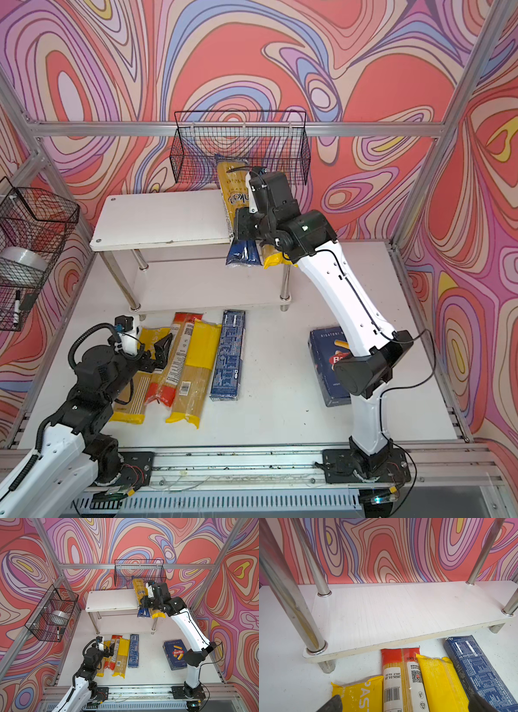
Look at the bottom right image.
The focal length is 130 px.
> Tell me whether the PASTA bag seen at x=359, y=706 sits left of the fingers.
Yep
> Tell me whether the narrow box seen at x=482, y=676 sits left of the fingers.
Nope
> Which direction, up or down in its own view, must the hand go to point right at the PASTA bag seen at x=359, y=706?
down
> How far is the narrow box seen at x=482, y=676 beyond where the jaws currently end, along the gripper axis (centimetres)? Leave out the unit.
12.0
